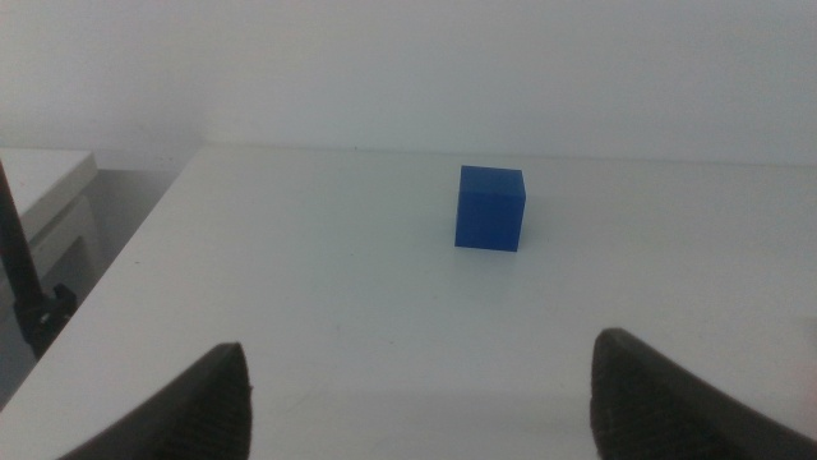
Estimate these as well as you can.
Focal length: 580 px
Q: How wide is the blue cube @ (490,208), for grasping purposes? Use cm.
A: Somewhere near 5.2 cm.
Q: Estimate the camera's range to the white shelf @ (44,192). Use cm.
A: It's 53.8 cm away.
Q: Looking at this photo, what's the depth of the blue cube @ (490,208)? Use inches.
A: The camera is 17.5 in from the blue cube @ (490,208).
